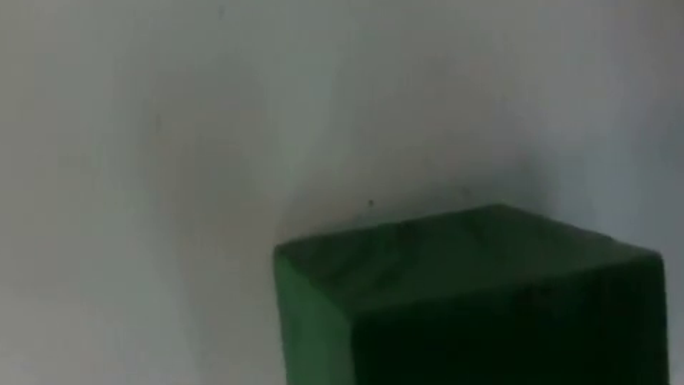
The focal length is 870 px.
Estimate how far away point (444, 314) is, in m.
0.125
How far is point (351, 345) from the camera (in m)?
0.124
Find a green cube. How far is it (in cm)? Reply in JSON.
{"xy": [477, 351], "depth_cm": 12.7}
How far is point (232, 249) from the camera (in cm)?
16.8
